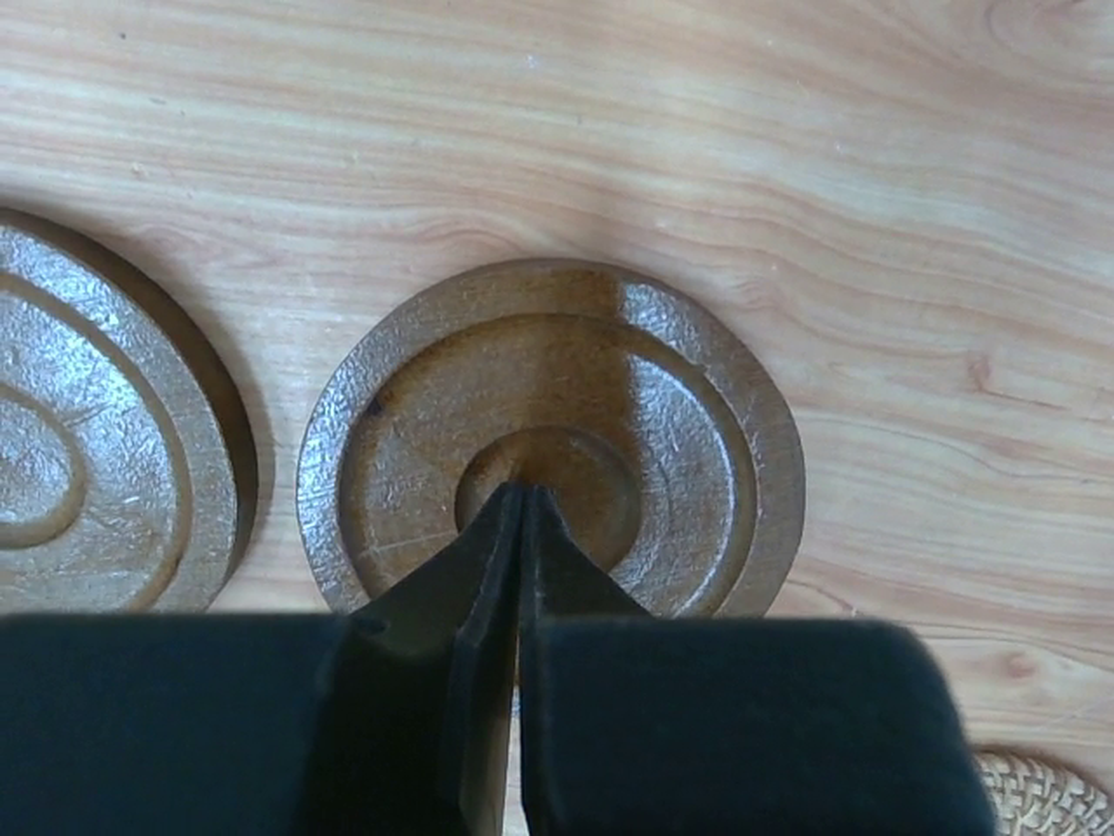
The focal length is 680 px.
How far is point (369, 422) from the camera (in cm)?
14.1
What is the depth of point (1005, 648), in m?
0.172
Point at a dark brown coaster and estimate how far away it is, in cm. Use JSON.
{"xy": [578, 378], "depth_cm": 13.9}
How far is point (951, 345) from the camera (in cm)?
14.4
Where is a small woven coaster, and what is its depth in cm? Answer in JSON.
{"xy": [1038, 796], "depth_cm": 18.8}
